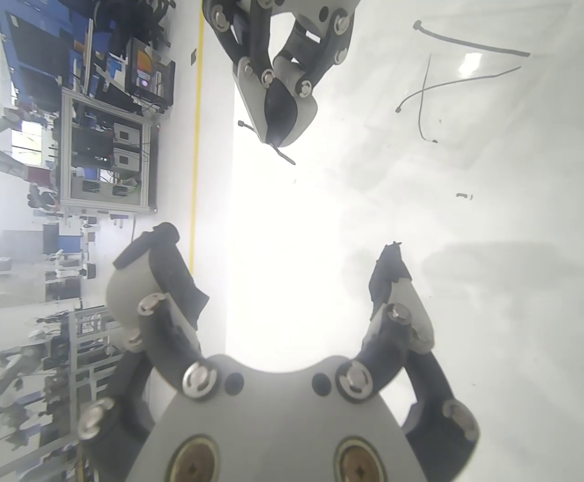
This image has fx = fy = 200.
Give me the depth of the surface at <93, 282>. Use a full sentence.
The depth at the surface at <93, 282> is 4.00 metres.
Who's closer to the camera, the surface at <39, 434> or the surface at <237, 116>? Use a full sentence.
Of the surface at <39, 434> and the surface at <237, 116>, the shallower in depth is the surface at <237, 116>.
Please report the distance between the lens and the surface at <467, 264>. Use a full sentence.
The surface at <467, 264> lies at roughly 0.19 metres from the camera.
